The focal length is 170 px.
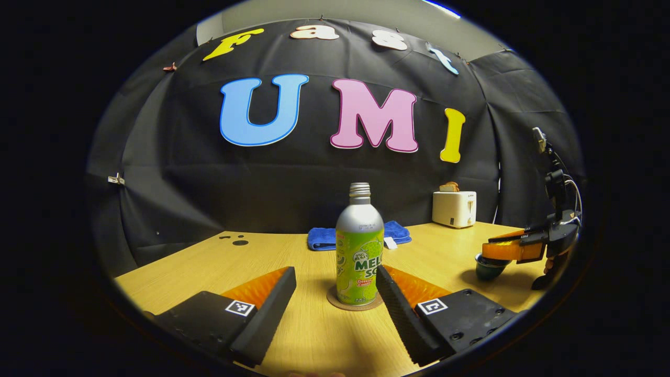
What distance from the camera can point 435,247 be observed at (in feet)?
1.180

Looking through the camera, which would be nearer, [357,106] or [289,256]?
[289,256]

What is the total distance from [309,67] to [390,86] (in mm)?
294

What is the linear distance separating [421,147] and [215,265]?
28.53 inches

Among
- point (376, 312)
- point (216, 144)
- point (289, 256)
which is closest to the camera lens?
point (376, 312)

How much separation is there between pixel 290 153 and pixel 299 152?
28 mm

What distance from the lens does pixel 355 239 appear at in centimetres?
16.1

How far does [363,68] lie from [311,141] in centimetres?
36.7

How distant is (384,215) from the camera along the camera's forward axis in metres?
0.578

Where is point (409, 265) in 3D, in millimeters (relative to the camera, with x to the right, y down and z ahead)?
(137, 163, 282)

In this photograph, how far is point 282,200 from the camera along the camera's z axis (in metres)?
0.499

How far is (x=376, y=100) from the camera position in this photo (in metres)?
0.476

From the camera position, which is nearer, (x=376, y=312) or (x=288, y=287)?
(x=288, y=287)

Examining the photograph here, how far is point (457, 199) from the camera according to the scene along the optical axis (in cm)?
49.8

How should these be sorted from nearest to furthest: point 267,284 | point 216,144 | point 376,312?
point 267,284, point 376,312, point 216,144

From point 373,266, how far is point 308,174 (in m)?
0.389

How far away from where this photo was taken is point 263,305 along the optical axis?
0.072 meters

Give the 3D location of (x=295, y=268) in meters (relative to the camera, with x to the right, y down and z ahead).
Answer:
(-0.083, 0.167, 0.287)

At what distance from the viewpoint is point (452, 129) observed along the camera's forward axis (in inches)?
21.94

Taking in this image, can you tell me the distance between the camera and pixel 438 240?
0.412 meters

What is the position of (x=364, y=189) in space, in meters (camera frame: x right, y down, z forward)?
(0.027, -0.003, 0.179)

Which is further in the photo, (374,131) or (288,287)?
(374,131)

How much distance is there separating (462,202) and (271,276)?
0.621 metres
